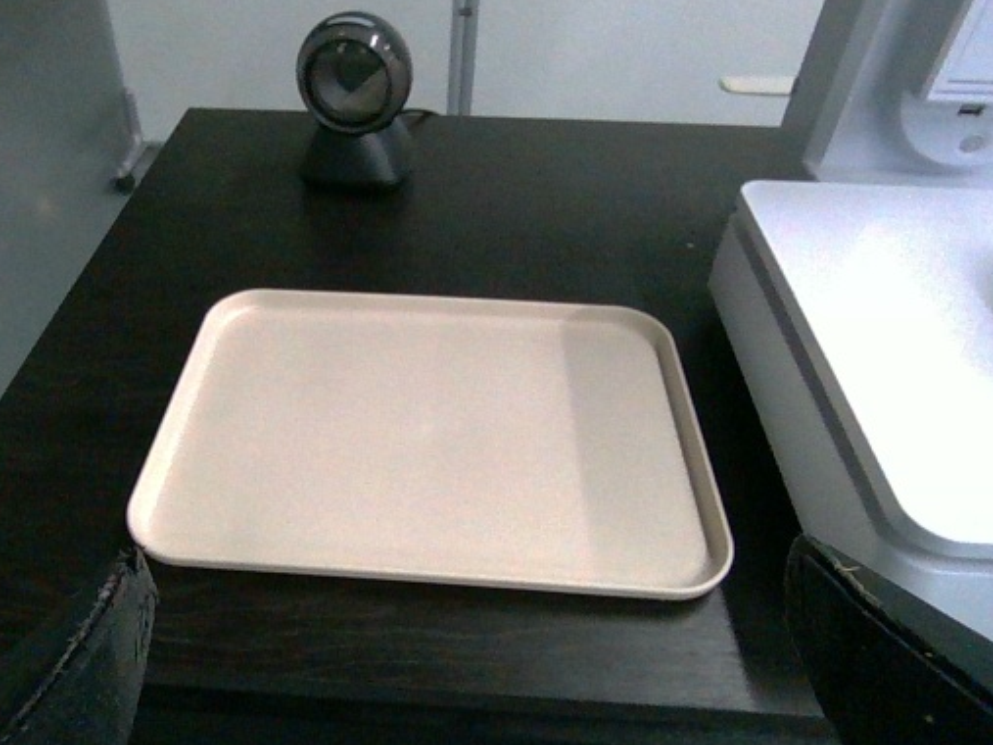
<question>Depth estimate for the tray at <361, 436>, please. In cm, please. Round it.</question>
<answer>about 46cm</answer>
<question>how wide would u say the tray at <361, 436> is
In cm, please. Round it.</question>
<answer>about 30cm</answer>
